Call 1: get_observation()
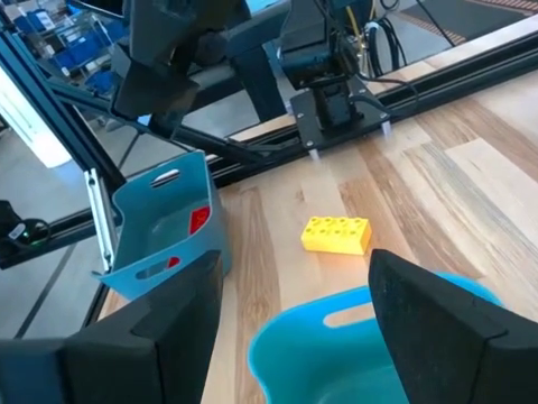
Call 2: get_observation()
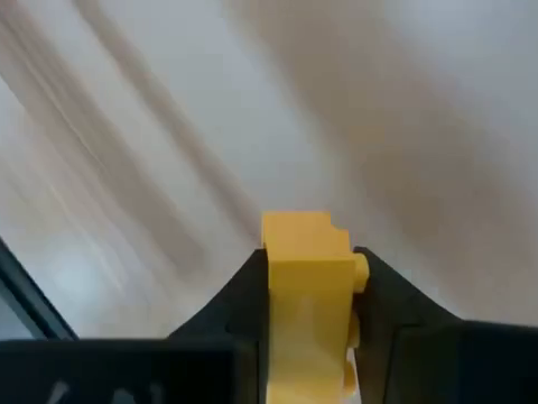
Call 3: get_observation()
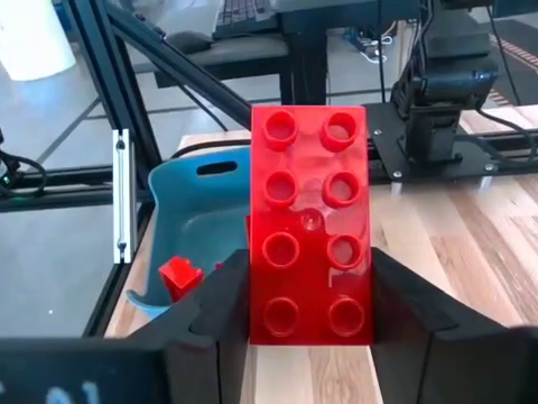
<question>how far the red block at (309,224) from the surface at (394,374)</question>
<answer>Roughly 4.0 centimeters in a straight line.</answer>
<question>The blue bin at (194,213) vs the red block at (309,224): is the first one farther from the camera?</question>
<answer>Yep</answer>
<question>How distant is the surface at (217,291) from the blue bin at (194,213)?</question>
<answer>I'd say 36.4 centimeters.</answer>
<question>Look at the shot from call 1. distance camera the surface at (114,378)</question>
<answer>4.5 centimeters from the camera.</answer>
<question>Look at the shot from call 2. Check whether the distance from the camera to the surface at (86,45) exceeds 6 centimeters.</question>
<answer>Yep</answer>
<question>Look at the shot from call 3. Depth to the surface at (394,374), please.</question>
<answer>I'd estimate 7.7 centimeters.</answer>
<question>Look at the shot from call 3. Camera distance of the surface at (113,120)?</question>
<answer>Somewhere near 40.7 centimeters.</answer>
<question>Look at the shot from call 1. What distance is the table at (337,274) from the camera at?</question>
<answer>I'd say 34.7 centimeters.</answer>
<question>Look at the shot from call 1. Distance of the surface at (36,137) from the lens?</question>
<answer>The camera is 382.0 centimeters from the surface at (36,137).</answer>
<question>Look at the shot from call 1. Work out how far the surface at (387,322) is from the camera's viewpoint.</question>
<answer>Somewhere near 9.2 centimeters.</answer>
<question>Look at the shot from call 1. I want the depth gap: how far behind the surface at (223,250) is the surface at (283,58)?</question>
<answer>The surface at (283,58) is farther by 7.4 centimeters.</answer>
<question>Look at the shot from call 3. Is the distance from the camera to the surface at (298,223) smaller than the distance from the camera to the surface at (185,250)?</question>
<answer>Yep</answer>
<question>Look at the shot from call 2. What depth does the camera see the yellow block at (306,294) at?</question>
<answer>It's 7.7 centimeters away.</answer>
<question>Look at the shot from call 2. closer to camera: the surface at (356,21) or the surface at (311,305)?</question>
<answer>Should be the surface at (311,305).</answer>
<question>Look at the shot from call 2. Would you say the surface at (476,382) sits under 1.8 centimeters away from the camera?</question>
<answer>Nope</answer>
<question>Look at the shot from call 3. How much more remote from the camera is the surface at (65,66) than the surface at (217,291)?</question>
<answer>Around 372.9 centimeters, I think.</answer>
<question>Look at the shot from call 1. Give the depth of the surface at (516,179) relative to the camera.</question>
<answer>The surface at (516,179) sits about 35.5 centimeters away.</answer>
